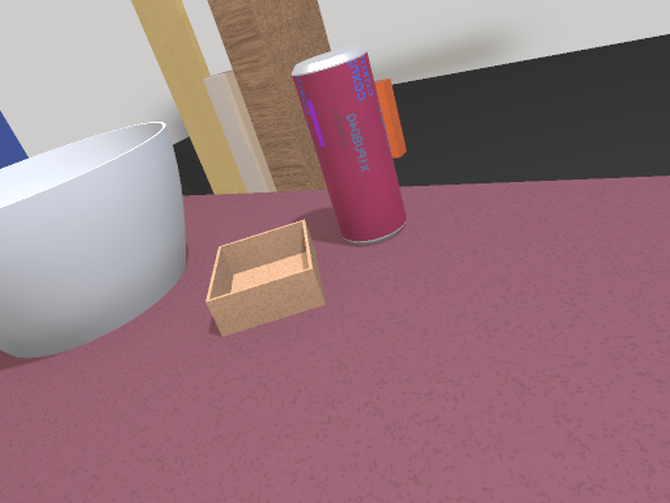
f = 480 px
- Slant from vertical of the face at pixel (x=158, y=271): 22°
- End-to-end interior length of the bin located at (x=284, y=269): 0.08 metres
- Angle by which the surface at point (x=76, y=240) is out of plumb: 13°
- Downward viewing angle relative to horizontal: 26°
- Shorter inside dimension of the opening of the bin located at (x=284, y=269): 0.07 metres
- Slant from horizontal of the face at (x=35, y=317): 71°
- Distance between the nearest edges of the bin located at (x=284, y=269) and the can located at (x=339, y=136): 0.02 metres
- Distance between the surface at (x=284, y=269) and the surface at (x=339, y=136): 0.11 metres
